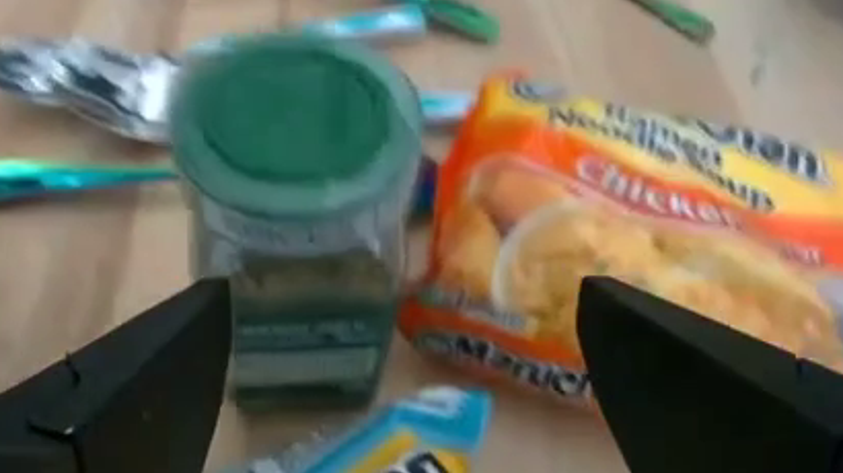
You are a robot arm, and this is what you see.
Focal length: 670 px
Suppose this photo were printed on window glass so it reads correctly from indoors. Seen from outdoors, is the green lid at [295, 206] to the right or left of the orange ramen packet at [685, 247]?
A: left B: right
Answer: B
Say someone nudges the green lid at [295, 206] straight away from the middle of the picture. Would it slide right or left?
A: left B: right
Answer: A
